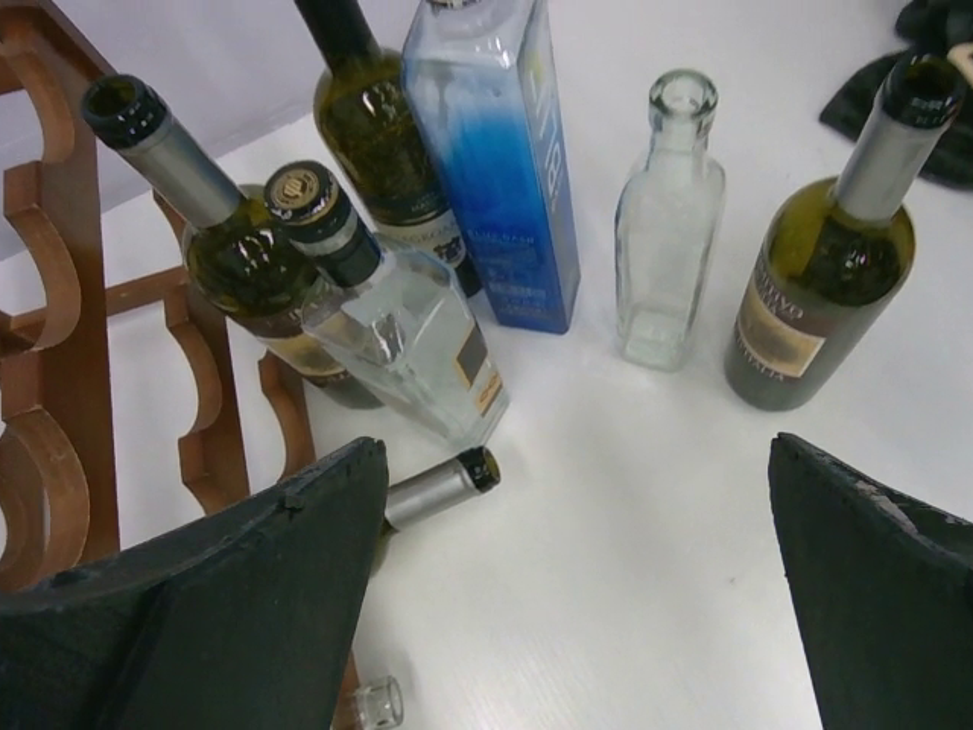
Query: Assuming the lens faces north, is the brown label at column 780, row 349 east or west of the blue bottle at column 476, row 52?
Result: East.
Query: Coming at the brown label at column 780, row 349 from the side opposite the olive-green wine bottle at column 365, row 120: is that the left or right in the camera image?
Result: Right.
